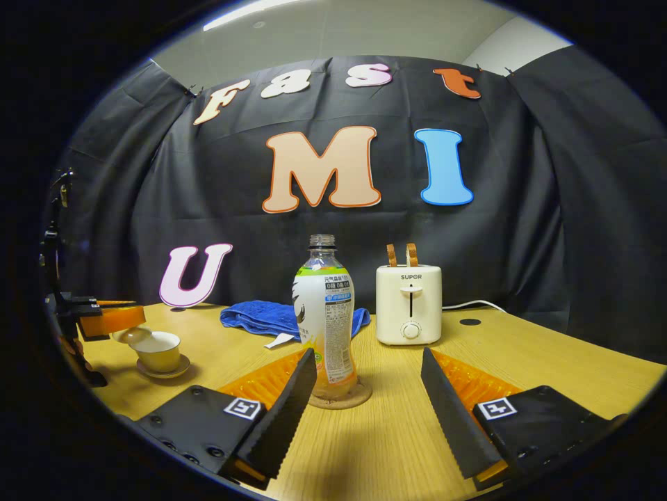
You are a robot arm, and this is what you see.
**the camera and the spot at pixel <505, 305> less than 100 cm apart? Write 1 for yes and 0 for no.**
1

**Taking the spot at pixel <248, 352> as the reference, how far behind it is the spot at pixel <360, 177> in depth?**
29.2 cm

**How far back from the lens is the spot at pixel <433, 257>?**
65.4 cm

